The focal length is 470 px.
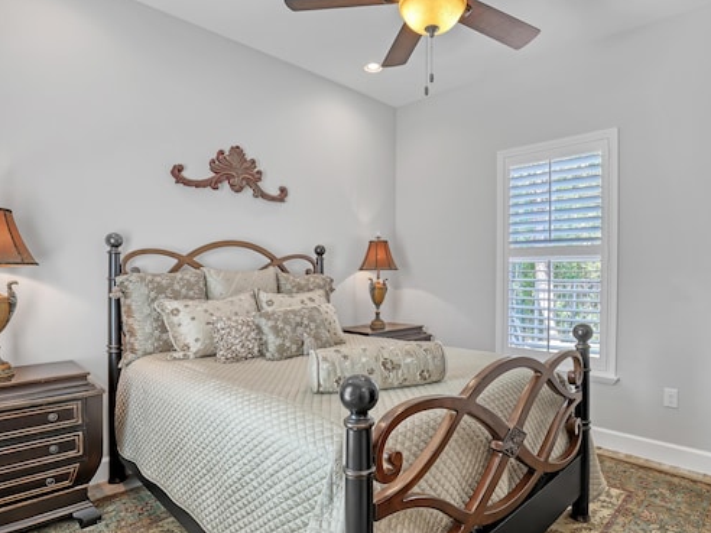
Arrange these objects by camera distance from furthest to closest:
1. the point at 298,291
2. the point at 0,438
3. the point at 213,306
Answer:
the point at 298,291 > the point at 213,306 > the point at 0,438

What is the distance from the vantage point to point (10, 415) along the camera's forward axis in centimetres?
214

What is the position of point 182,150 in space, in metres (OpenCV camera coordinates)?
(-1.16, -0.78, 3.22)

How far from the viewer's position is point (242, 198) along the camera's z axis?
3.55 meters

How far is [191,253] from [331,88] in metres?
1.94

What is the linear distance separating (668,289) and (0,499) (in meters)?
3.84

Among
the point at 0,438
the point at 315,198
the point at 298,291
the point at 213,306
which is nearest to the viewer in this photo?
the point at 0,438

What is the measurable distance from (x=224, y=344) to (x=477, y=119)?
2847 millimetres

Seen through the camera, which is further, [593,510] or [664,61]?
[664,61]

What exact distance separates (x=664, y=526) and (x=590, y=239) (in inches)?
73.1

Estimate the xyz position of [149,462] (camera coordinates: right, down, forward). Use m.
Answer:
(-0.98, 0.94, 2.26)

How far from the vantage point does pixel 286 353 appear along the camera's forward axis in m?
2.66

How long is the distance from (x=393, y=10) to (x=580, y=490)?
2.92 metres

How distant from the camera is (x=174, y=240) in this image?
3.19 meters

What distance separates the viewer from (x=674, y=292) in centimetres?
298

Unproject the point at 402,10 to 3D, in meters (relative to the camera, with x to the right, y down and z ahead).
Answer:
(0.20, -1.08, 2.00)

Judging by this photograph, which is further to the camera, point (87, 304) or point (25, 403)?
point (87, 304)

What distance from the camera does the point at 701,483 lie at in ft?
8.85

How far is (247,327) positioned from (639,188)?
8.89 feet

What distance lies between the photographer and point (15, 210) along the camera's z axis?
2599 mm

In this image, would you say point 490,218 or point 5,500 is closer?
point 5,500

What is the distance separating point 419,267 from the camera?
4492mm

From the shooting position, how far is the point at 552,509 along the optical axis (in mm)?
2042
